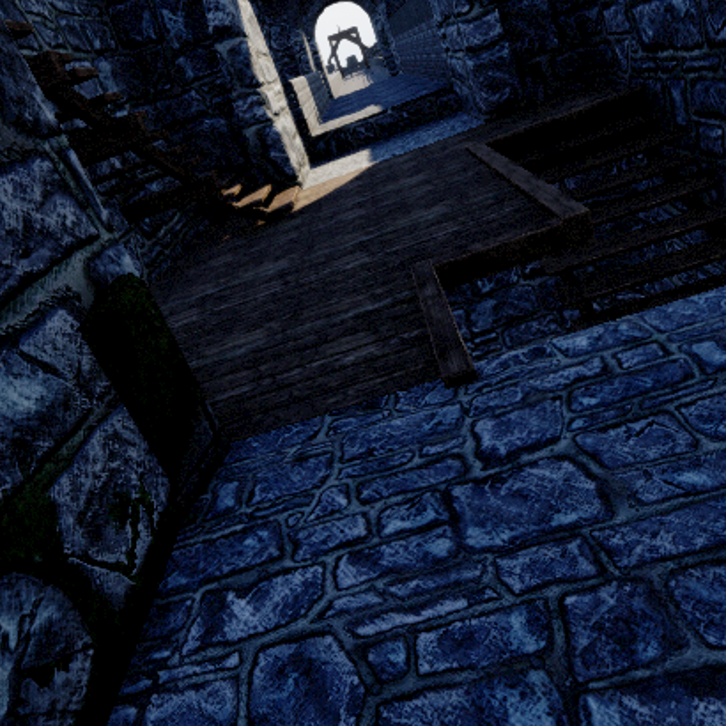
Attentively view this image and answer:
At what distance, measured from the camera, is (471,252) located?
372cm

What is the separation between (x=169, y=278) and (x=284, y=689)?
5156 millimetres

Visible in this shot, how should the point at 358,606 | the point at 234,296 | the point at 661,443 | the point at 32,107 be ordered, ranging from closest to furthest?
the point at 358,606, the point at 661,443, the point at 32,107, the point at 234,296

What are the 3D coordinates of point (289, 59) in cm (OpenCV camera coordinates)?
(-245, -1011, 1750)

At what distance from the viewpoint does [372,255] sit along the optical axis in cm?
445

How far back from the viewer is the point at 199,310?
4774 mm

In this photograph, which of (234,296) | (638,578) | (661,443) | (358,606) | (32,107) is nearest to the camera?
(638,578)

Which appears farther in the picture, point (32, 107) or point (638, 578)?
point (32, 107)

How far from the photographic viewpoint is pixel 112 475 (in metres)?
2.05

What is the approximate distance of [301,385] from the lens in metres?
3.06

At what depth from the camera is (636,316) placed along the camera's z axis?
8.51 ft

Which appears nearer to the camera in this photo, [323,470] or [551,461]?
[551,461]

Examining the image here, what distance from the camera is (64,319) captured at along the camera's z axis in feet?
6.52

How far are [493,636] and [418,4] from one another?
442 inches

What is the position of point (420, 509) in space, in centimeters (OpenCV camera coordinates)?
(20, 49, 206)

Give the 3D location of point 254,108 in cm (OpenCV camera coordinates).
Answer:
(-150, -349, 730)

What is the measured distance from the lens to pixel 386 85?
15141mm

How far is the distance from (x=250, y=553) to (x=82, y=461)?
0.68 meters

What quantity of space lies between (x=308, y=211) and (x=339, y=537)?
17.0 ft

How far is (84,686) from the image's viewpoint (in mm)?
1711

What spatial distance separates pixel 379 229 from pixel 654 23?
3.82 metres

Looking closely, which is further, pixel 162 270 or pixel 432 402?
pixel 162 270

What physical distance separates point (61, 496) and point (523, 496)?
145cm
